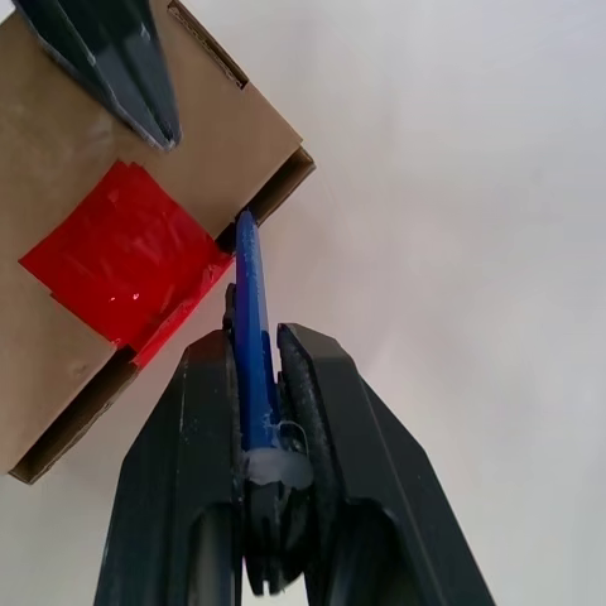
**Question:** Before I do anything, I need to know how wide the tape is.
**Answer:** Around 0.038 m across.

**Question:** farther from camera: the tape or the blue cutter?
**Answer:** The tape is the farther one.

